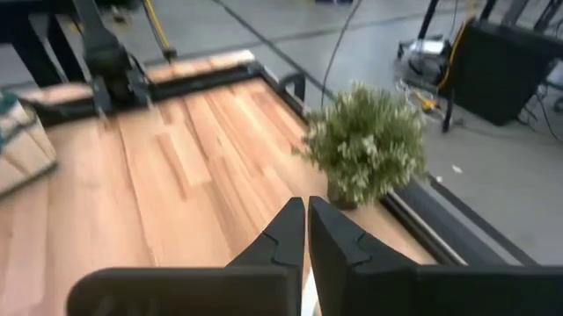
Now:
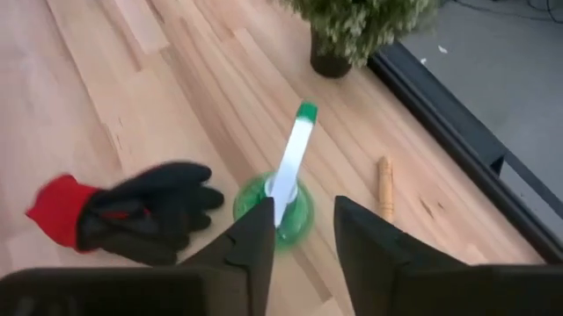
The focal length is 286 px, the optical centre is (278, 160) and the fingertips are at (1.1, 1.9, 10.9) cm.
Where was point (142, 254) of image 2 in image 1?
out of view
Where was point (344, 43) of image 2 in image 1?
[352, 192]
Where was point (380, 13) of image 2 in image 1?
[380, 170]
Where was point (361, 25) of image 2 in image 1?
[365, 180]
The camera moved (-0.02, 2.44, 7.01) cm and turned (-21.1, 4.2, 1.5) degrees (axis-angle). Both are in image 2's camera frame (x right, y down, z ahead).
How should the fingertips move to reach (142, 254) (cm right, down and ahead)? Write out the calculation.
Same point in image 1: out of view, so can't triangulate
Depth ~ 28.0 cm
Right of the camera = (x - centre x) * depth / focal length = (142 - 278) * 28.0 / 286 = -13.3 cm
Down from the camera = (y - centre y) * depth / focal length = (254 - 160) * 28.0 / 286 = 9.2 cm
Offset = (right, down, depth) - fingertips = (-13.3, 9.2, 28.0) - (1.1, 1.9, 10.9) = (-14.4, 7.3, 17.1) cm
Would closing now pinch that exact spot? no
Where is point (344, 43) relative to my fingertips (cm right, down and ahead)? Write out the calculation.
Same point in image 1: (352, 192)
Lens distortion: small
With the camera's turn undone = (352, 192) rotated by (21.1, -4.2, -1.5) degrees = (331, 83)
Shift in y = 83 - 43 = 40 px
Pixels from centre = 83 - 160 = -77 px
Depth = (focal length * move down - pixels from centre * move ahead) / shift = (286 * 2.44 - (-77) * 7.01) / 40 = (697.84 - (-539.77)) / 40 = 1237.61 / 40 = 30.9 cm
Right of the camera = (x - centre x) * depth / focal length = (344 - 278) * 30.9 / 286 = 7.1 cm
Down from the camera = (y - centre y) * depth / focal length = (43 - 160) * 30.9 / 286 = -12.6 cm
Offset = (right, down, depth) - fingertips = (7.1, -12.6, 30.9) - (1.1, 1.9, 10.9) = (6.0, -14.5, 20.0) cm
Would closing now pinch that exact spot? no
